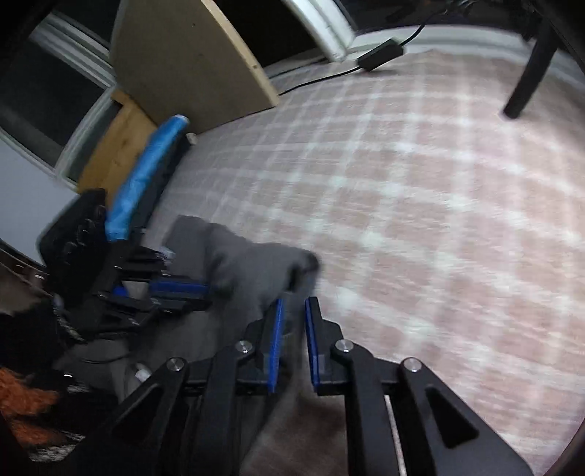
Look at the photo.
Operator: What's the z-distance of pixel 232,214 from the camera? No need to be exact.
Robot: 251 millimetres.
Operator: What's the z-distance of pixel 118,182 from the camera? No need to be exact.
Robot: 605 millimetres.
Operator: What's the distance to pixel 346,192 from the camera position? No need to be exact.
Robot: 170 millimetres.
Operator: How far is pixel 266,216 from where the picture was taken? No need to be exact.
Robot: 213 millimetres.
Operator: What's the depth to pixel 416,99? No need to be exact.
Robot: 165 millimetres.
Operator: Tell me if pixel 234,182 is farther away than pixel 174,318.
Robot: Yes.
Operator: distance from pixel 266,216 to pixel 174,318? No need to be exact.
Robot: 133 millimetres.
